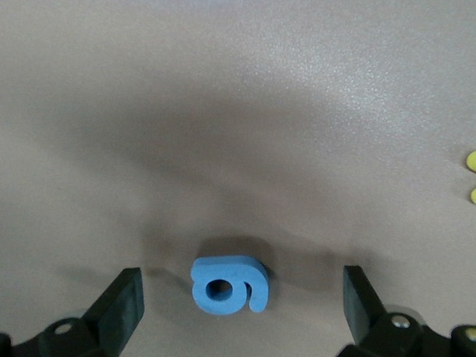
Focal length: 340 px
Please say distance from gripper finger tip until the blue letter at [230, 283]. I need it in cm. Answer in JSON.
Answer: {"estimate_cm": 1.2}
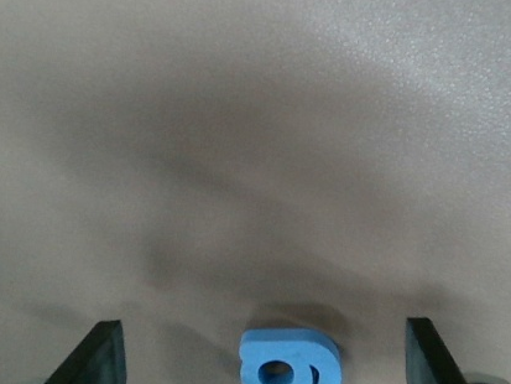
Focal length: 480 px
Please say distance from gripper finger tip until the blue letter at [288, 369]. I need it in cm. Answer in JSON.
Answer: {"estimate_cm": 1.6}
